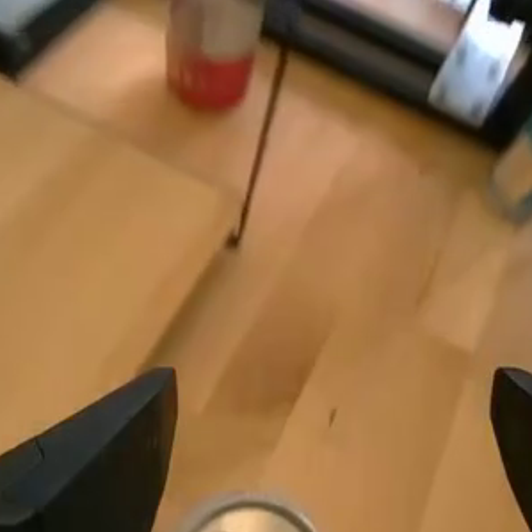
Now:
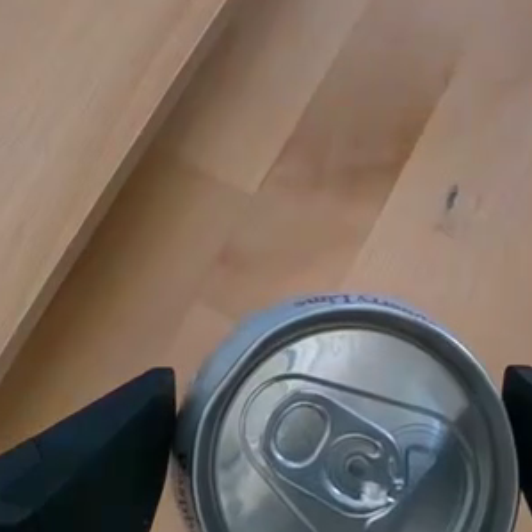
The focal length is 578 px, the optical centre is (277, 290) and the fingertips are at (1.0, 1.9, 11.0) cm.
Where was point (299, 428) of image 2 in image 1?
out of view
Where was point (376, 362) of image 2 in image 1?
[266, 528]
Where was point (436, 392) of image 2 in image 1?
out of view
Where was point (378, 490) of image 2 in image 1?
out of view
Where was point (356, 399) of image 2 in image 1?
out of view
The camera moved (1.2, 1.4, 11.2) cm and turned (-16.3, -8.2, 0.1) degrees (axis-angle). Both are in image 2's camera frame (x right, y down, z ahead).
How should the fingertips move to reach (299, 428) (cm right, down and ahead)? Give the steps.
In image 1: out of view, so can't triangulate
Depth by eye ~ 9.6 cm
Right of the camera = (x - centre x) * depth / focal length = (299 - 277) * 9.6 / 578 = 0.4 cm
Down from the camera = (y - centre y) * depth / focal length = (428 - 290) * 9.6 / 578 = 2.3 cm
From the fingertips = (right, down, depth) - fingertips = (0.4, 2.3, 9.6) - (1.0, 1.9, 11.0) = (-0.6, 0.4, -1.4) cm
Between the fingers? yes
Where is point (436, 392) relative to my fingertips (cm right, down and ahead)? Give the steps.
In image 1: out of view, so can't triangulate
Depth by eye ~ 9.8 cm
Right of the camera = (x - centre x) * depth / focal length = (436 - 277) * 9.8 / 578 = 2.7 cm
Down from the camera = (y - centre y) * depth / focal length = (392 - 290) * 9.8 / 578 = 1.7 cm
From the fingertips = (right, down, depth) - fingertips = (2.7, 1.7, 9.8) - (1.0, 1.9, 11.0) = (1.7, -0.2, -1.2) cm
Between the fingers? yes
